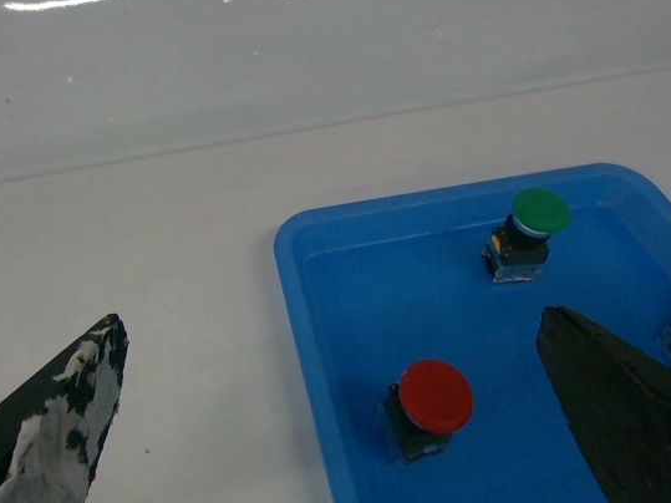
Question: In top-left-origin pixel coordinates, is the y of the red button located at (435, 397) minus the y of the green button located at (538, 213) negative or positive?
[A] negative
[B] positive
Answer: [B] positive

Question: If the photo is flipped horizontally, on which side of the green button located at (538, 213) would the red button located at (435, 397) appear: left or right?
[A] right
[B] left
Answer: [A] right

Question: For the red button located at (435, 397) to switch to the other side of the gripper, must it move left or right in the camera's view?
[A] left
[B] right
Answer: [A] left

